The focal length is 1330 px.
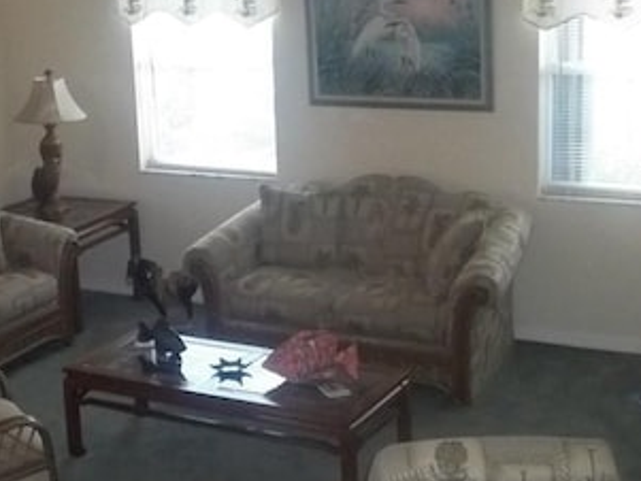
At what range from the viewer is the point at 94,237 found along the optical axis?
7.47 m

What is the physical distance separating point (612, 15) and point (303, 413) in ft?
8.45

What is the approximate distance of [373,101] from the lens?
7.06m

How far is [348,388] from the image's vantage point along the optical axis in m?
5.28

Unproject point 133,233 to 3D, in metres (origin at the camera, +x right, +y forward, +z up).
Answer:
(-1.10, 7.78, 0.04)

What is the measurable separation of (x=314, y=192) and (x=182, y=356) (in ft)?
5.56

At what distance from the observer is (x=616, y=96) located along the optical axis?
259 inches

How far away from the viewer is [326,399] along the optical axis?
17.0ft

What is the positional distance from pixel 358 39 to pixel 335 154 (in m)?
0.66

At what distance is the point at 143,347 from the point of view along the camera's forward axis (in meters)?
5.78

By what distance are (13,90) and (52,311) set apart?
1.80 meters

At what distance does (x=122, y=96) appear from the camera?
306 inches

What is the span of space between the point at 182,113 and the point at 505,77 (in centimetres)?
201

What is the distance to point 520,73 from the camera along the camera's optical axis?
21.9 feet

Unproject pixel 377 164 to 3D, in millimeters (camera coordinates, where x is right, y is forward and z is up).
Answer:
(309, 7184, 408)

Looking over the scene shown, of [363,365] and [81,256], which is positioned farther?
[81,256]

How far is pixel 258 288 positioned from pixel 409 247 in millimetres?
802

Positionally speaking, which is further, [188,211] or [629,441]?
[188,211]

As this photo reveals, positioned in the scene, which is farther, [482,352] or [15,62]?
[15,62]

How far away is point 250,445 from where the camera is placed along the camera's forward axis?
231 inches

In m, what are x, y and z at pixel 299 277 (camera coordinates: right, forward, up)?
(-0.11, 6.77, -0.19)
